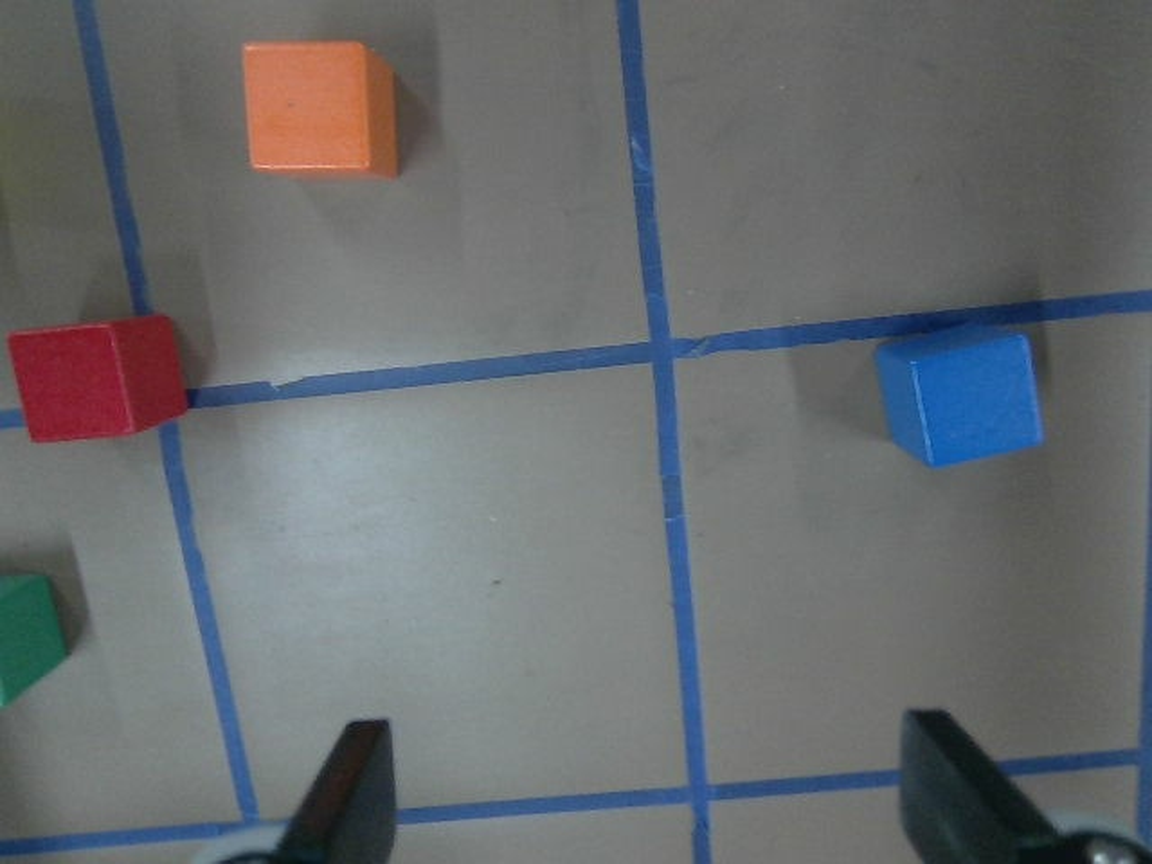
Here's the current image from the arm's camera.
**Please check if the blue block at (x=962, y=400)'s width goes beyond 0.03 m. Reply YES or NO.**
YES

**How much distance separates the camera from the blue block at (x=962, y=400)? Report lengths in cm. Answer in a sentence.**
The range from the camera to the blue block at (x=962, y=400) is 35.1 cm.

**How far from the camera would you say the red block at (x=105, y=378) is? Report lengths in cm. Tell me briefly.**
The red block at (x=105, y=378) sits 35.8 cm from the camera.

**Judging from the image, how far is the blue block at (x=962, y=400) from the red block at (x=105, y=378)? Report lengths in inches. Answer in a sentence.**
The segment joining the blue block at (x=962, y=400) and the red block at (x=105, y=378) has a length of 14.3 in.

